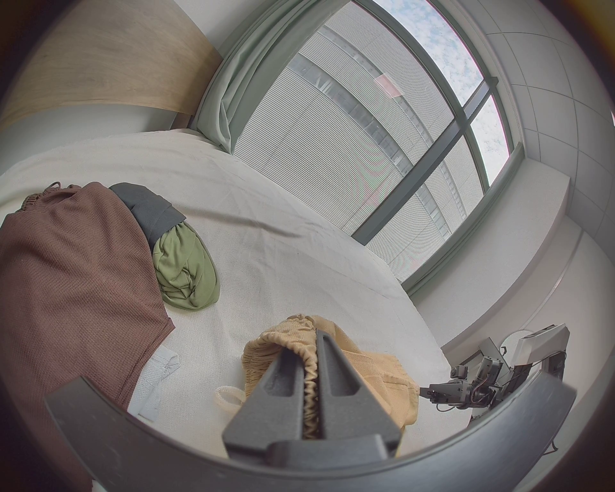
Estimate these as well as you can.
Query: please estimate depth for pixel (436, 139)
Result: 112.4 cm or so.
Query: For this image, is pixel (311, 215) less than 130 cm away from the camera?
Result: Yes.
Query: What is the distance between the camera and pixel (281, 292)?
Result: About 34.2 cm.
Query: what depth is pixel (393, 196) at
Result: I'd say 133.9 cm.
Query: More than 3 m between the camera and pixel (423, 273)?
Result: No.
